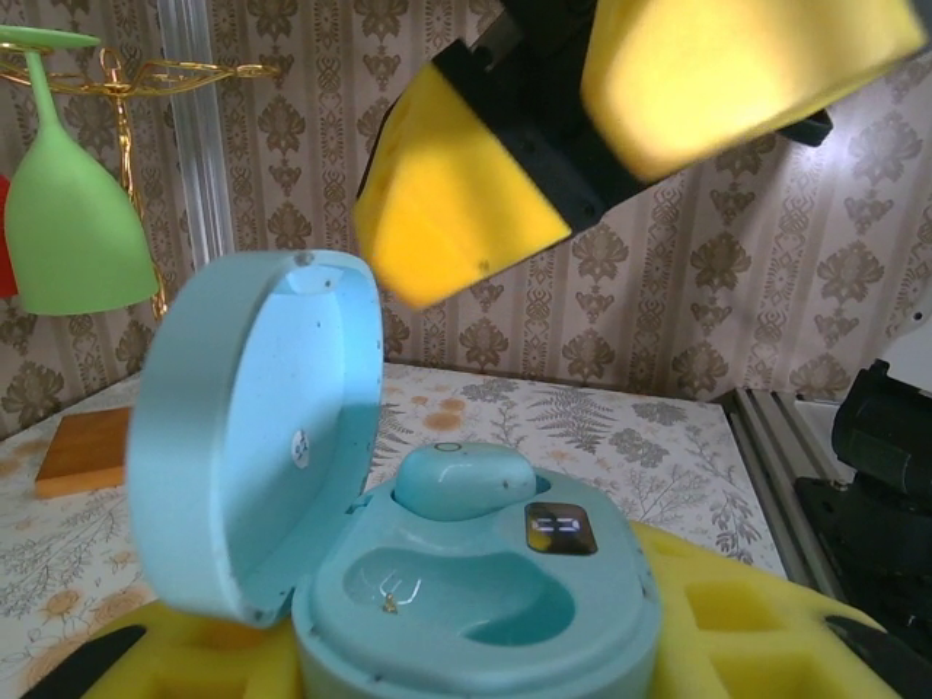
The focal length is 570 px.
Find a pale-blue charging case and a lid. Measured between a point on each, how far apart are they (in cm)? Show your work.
Pale-blue charging case: pixel (484, 574), depth ≈ 6.6 cm
Lid: pixel (254, 428), depth ≈ 6.2 cm
Offset in the image plane ≈ 3.1 cm
Depth offset = 6.6 - 6.2 = 0.4 cm
Straight-line distance = √(offset in the image plane² + depth offset²) = √(3.1² + 0.4²) = 3.1 cm
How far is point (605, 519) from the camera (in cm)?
7.4
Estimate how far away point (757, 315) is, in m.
0.681
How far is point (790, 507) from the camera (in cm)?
48.6
